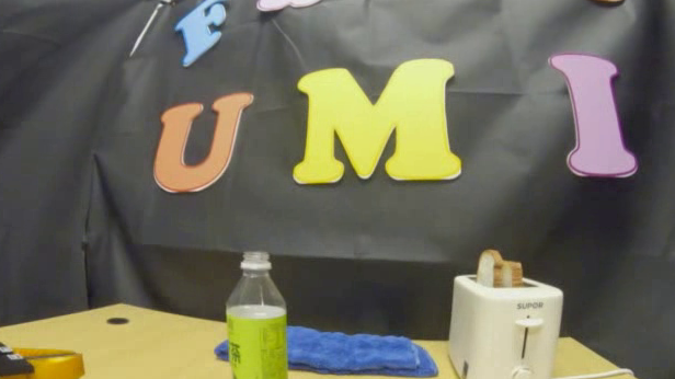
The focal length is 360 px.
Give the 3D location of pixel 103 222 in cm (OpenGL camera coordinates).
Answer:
(-83.6, -9.6, -105.3)

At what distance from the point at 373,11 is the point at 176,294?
1027 millimetres

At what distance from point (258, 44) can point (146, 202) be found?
643 mm

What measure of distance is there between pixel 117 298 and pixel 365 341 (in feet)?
2.907

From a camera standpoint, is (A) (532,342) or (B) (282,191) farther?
(B) (282,191)

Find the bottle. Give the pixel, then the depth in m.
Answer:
[258, 339], 0.309 m

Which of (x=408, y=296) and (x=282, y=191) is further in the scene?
(x=282, y=191)

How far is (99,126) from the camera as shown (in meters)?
1.160

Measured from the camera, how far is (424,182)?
0.681m

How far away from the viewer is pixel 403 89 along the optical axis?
745mm

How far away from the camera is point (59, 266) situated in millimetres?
941

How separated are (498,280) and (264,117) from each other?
70.1cm

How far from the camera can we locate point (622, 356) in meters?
0.440

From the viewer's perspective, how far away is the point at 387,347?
1.747 feet

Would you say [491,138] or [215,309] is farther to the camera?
[215,309]

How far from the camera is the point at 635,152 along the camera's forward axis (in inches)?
19.55

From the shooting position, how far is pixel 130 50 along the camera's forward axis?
127.7 centimetres

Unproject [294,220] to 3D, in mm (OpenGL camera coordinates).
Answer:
(-96, -77, -772)
